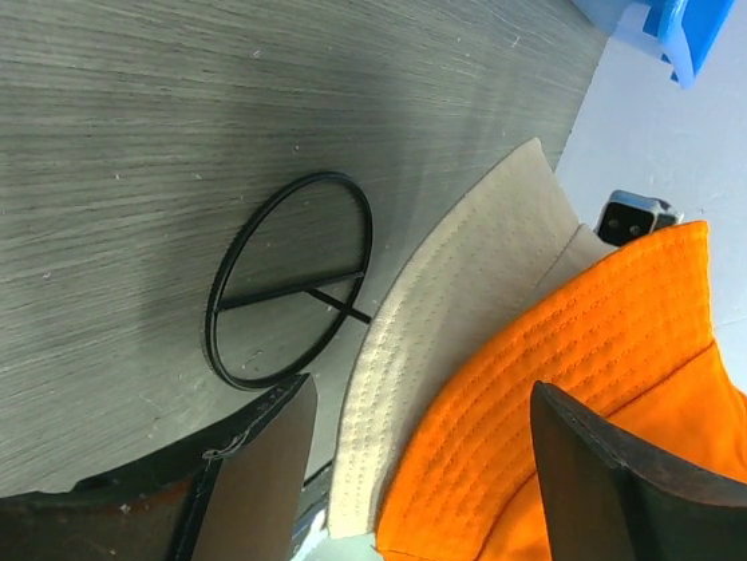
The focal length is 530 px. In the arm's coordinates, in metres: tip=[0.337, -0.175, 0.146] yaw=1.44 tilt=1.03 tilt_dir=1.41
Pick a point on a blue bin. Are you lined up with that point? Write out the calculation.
Blue bin: pixel (674, 30)
Where the gripper would land if lowered vertically: (107, 216)
Error right in the image: about 0.317 m
Error up in the image: about -0.017 m, ignoring height (the point only appears above the landing spot because of the viewpoint)
Image right, in the arm's axes = (cos(yaw), sin(yaw)) = (cos(1.44), sin(1.44)) = (0.130, 0.991)
Image up, in the arm's axes = (-sin(yaw), cos(yaw)) = (-0.991, 0.130)
Move = error right * image right + error up * image up = 0.317 * (0.130, 0.991) + (-0.017) * (-0.991, 0.130) = (0.058, 0.312) m
Target = tip + move = (0.337, -0.175) + (0.058, 0.312) = (0.395, 0.137) m
Length of the move = sqrt(0.058^2 + 0.312^2) = 0.317 m
Lined up (within 0.02 m)? 0.317 >= 0.02, so no
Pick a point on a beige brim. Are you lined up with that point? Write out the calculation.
Beige brim: pixel (513, 241)
Where the gripper would land if lowered vertically: (107, 216)
Error right in the image: about 0.086 m
Error up in the image: about -0.019 m
Image right, in the arm's axes = (cos(yaw), sin(yaw)) = (cos(1.44), sin(1.44)) = (0.130, 0.991)
Image up, in the arm's axes = (-sin(yaw), cos(yaw)) = (-0.991, 0.130)
Move = error right * image right + error up * image up = 0.086 * (0.130, 0.991) + (-0.019) * (-0.991, 0.130) = (0.030, 0.083) m
Target = tip + move = (0.337, -0.175) + (0.030, 0.083) = (0.367, -0.092) m
Length of the move = sqrt(0.030^2 + 0.083^2) = 0.088 m
Lined up (within 0.02 m)? 0.088 >= 0.02, so no
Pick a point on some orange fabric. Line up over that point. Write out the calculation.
Orange fabric: pixel (620, 338)
Where the gripper would land if lowered vertically: (107, 216)
Error right in the image: about 0.077 m
Error up in the image: about -0.036 m
Image right, in the arm's axes = (cos(yaw), sin(yaw)) = (cos(1.44), sin(1.44)) = (0.130, 0.991)
Image up, in the arm's axes = (-sin(yaw), cos(yaw)) = (-0.991, 0.130)
Move = error right * image right + error up * image up = 0.077 * (0.130, 0.991) + (-0.036) * (-0.991, 0.130) = (0.046, 0.072) m
Target = tip + move = (0.337, -0.175) + (0.046, 0.072) = (0.383, -0.103) m
Length of the move = sqrt(0.046^2 + 0.072^2) = 0.085 m
Lined up before the move (within 0.02 m)? 0.085 >= 0.02, so no
